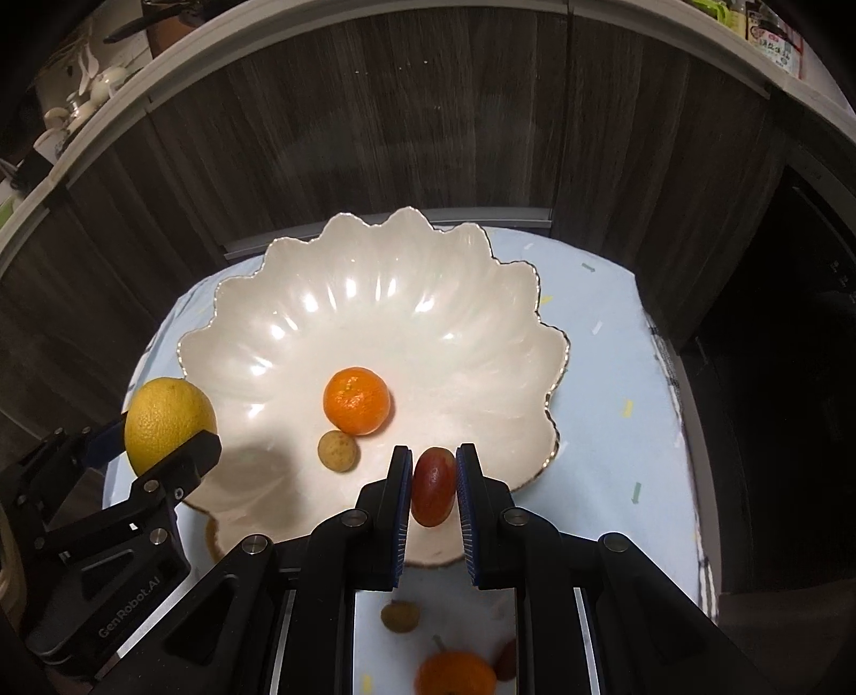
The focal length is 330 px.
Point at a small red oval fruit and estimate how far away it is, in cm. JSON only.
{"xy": [432, 486], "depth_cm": 11.0}
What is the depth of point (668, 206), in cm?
38.2
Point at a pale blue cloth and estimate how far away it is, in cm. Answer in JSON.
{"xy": [605, 376], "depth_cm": 22.9}
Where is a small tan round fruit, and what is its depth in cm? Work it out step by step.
Pixel: (338, 452)
Endpoints: (318, 442), (359, 461)
Span in the image = sqrt((359 - 318)**2 + (461 - 442)**2) = 45 px
Physical span ~ 2.9 cm
Depth = focal length * physical span / span in the image = 330 * 2.9 / 45 = 21.3 cm
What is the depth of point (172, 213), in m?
0.403
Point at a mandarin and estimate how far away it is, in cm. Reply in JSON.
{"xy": [355, 401], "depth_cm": 20.3}
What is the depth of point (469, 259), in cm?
24.3
